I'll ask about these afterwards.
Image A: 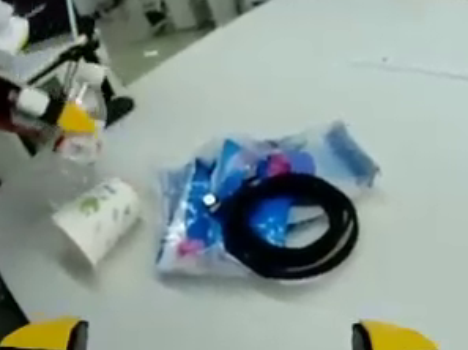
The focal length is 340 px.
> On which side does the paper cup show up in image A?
Left.
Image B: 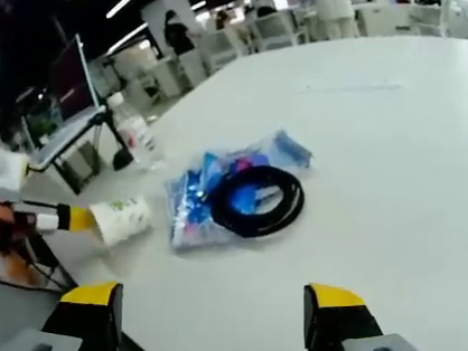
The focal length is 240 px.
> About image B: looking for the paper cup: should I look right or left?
Left.
